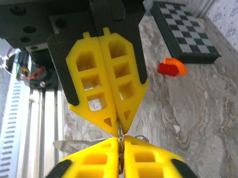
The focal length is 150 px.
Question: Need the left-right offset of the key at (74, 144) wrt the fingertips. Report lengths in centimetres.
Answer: 10.3 cm to the left, more or less.

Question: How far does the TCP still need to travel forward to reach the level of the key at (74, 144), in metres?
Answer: Around 0.176 m forward.

